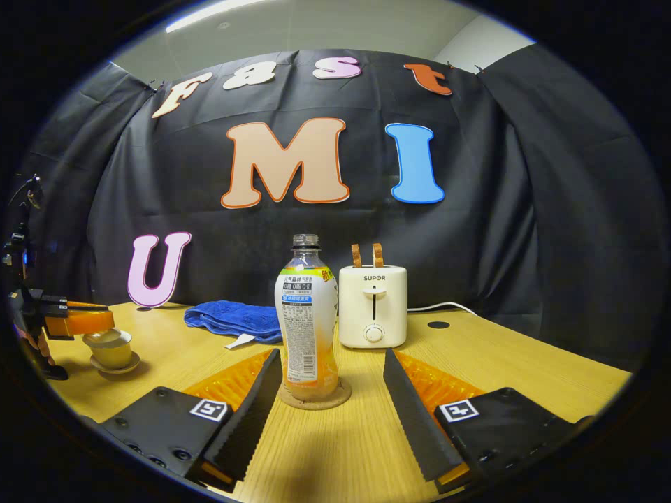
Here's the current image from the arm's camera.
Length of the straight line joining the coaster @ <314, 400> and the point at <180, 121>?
It comes to 0.683 meters.
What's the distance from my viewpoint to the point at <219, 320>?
It's roughly 0.245 meters from the lens.
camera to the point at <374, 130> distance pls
Estimated at 0.330 meters.
